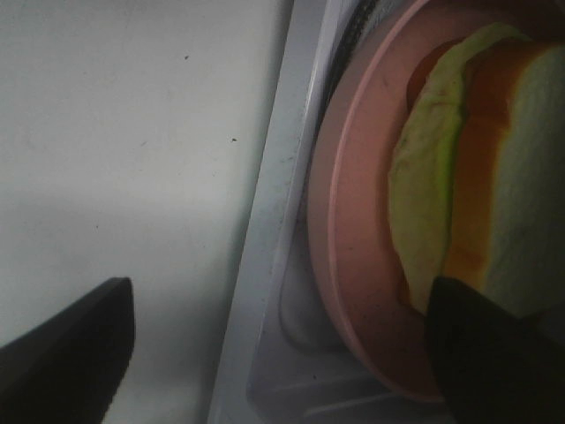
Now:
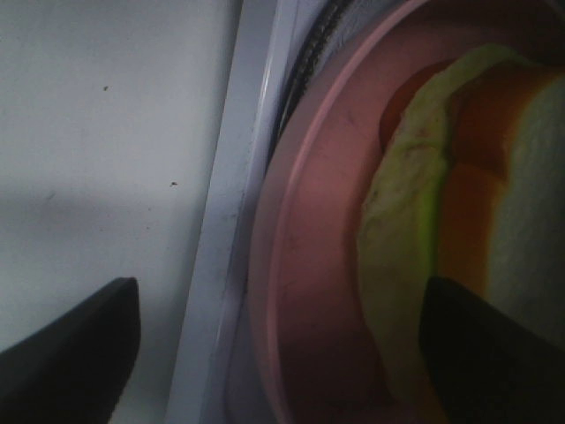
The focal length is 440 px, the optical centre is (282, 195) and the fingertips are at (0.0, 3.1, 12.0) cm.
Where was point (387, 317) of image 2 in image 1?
[411, 243]
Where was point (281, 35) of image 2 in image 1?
[332, 12]
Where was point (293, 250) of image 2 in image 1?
[340, 184]
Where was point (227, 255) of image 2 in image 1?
[285, 189]
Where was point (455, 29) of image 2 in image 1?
[469, 10]
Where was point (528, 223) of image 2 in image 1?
[526, 164]
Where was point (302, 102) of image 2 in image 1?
[349, 67]
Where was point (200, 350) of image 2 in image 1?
[261, 266]
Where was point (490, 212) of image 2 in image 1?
[496, 152]
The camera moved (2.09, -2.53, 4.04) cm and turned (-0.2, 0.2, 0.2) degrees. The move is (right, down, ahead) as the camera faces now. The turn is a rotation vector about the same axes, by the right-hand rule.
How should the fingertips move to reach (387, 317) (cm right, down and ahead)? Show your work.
Match in image 1: (411, 243)
Lens distortion: small
With the camera's turn undone = (411, 243) rotated by (0.2, -0.2, -0.2) degrees = (409, 241)
Parallax in y = 241 - 317 = -76 px
Pixels from centre = 241 - 195 = 46 px
Depth = (focal length * move down - pixels from centre * move ahead) / parallax = (440 * (-2.53) - 46 * 4.04) / (-76) = (-1113.2 - 185.84) / (-76) = -1299.04 / (-76) = 17.1 cm
Right of the camera = (x - centre x) * depth / focal length = (387 - 282) * 17.1 / 440 = 4.1 cm
Down from the camera = (y - centre y) * depth / focal length = (317 - 195) * 17.1 / 440 = 4.7 cm
Offset = (right, down, depth) - fingertips = (4.1, 4.7, 17.1) - (0.0, 3.1, 12.0) = (4.1, 1.6, 5.1) cm
Between the fingers? no
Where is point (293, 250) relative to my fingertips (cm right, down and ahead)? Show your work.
Match in image 1: (340, 184)
Lens distortion: small
With the camera's turn undone = (340, 184) rotated by (0.2, -0.2, -0.2) degrees = (338, 182)
Parallax in y = 182 - 250 = -68 px
Pixels from centre = 182 - 195 = -13 px
Depth = (focal length * move down - pixels from centre * move ahead) / parallax = (440 * (-2.53) - (-13) * 4.04) / (-68) = (-1113.2 - (-52.52)) / (-68) = -1060.68 / (-68) = 15.6 cm
Right of the camera = (x - centre x) * depth / focal length = (293 - 282) * 15.6 / 440 = 0.4 cm
Down from the camera = (y - centre y) * depth / focal length = (250 - 195) * 15.6 / 440 = 1.9 cm
Offset = (right, down, depth) - fingertips = (0.4, 1.9, 15.6) - (0.0, 3.1, 12.0) = (0.4, -1.2, 3.6) cm
Between the fingers? no
